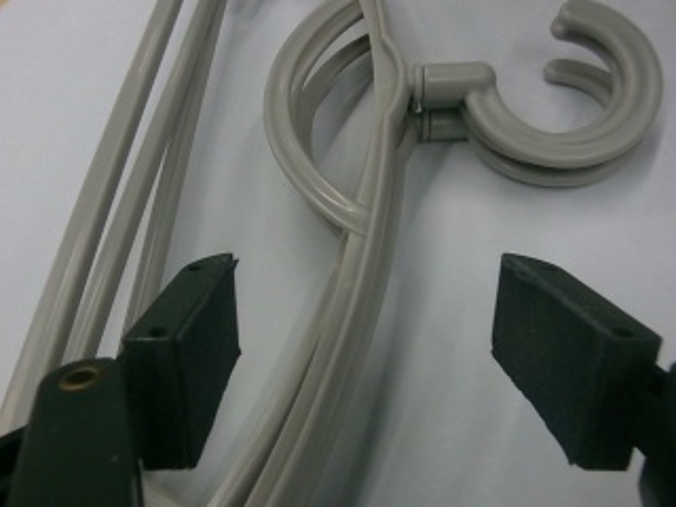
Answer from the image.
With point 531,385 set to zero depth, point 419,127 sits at 10.0 cm.
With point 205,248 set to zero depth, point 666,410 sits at -13.2 cm.
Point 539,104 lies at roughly 19.8 cm from the camera.
